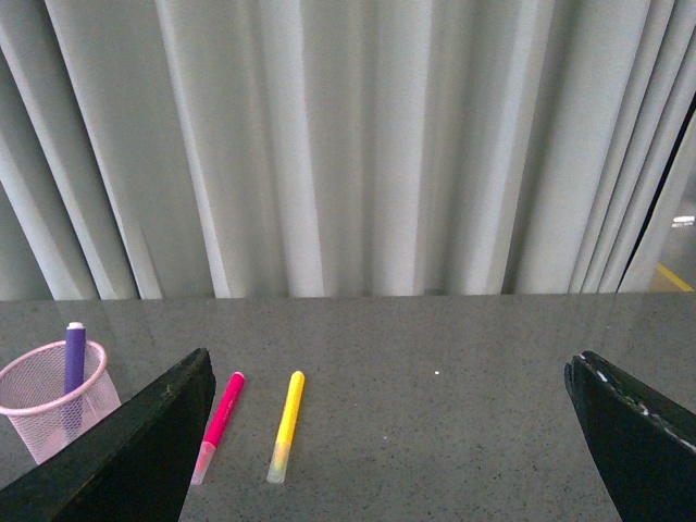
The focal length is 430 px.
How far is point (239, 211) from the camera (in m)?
0.630
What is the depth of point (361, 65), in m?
0.551
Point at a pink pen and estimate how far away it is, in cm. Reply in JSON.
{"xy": [225, 408], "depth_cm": 45.5}
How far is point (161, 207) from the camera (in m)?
0.628
